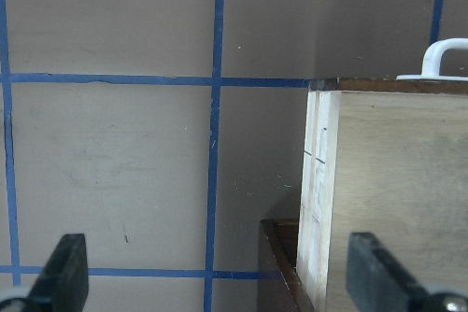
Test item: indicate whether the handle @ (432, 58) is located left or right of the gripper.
right
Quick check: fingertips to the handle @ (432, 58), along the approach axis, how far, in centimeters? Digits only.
27.2
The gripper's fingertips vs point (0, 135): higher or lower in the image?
lower
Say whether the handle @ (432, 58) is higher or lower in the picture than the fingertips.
higher
